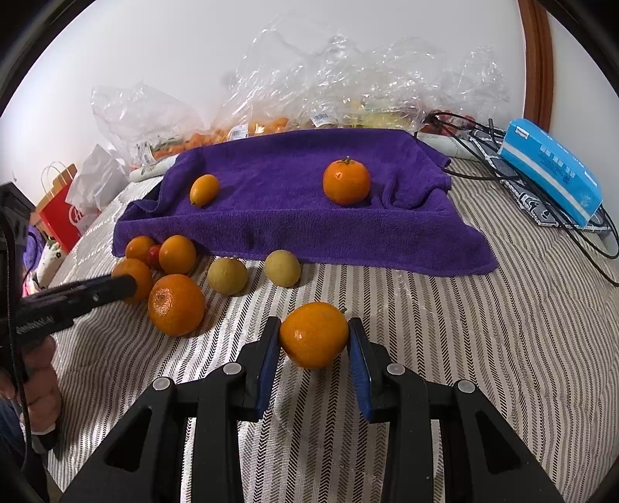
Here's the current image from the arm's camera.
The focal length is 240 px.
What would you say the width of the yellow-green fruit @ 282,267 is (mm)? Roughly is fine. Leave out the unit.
26
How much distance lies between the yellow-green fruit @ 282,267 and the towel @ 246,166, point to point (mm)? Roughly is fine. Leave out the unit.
228
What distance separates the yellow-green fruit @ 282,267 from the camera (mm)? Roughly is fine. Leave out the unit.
153
